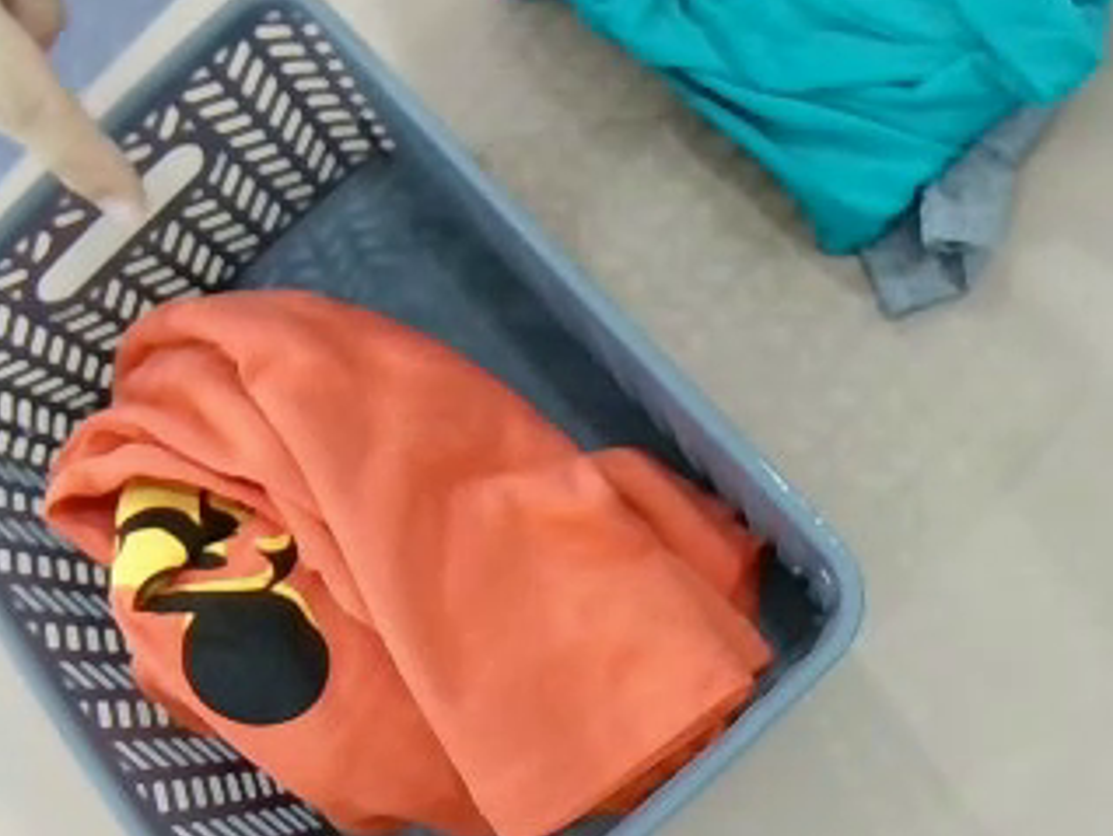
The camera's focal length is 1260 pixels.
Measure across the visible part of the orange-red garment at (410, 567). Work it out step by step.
True span ≈ 15.8 cm
Edges: (286, 788), (511, 388)
Span in the image = √((511 − 286)² + (788 − 388)²) = 459 px
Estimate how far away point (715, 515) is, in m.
0.455
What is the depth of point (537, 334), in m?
0.500
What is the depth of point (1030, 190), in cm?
49.0
